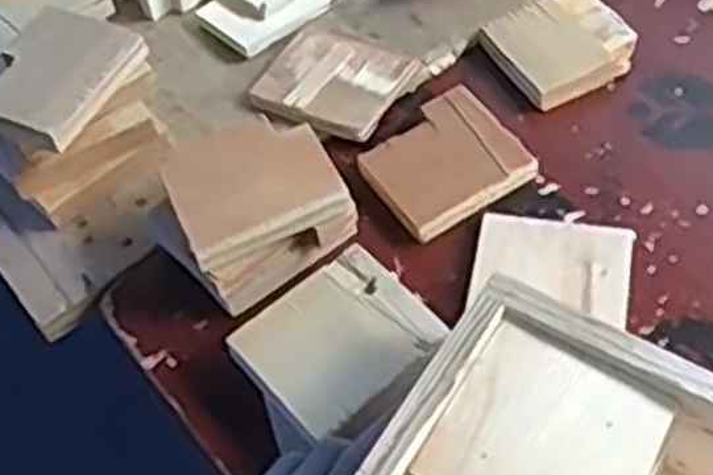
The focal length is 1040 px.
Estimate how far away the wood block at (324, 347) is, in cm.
55.8
